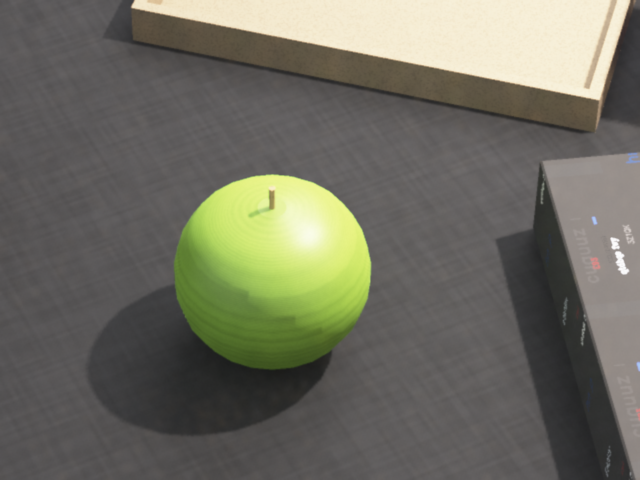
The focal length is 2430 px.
1. please estimate depth for pixel [106, 246]
(Unit: mm) Digits only.
989
2. How far does pixel [188, 301] lie from the point of view of this shot (mm)? Digits only.
914
3. Camera-to-pixel [118, 107] range (mm)? Digits only.
1048
4. Checking: how far is pixel [578, 225] from my camera right now (mm)? Digits only.
946
